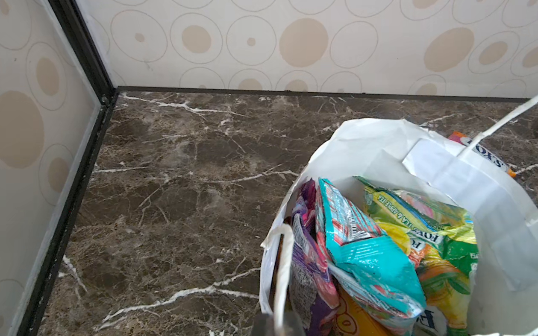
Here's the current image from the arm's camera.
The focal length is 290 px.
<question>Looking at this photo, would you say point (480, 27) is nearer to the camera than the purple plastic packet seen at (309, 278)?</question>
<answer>no</answer>
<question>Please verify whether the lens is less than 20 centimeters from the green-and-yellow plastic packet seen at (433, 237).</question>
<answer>no</answer>
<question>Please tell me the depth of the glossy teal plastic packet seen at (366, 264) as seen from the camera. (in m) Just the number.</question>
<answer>0.227</answer>
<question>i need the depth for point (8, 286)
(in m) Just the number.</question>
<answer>0.415</answer>
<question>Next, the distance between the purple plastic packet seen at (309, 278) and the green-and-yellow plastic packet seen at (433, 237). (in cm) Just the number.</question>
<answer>11.7</answer>
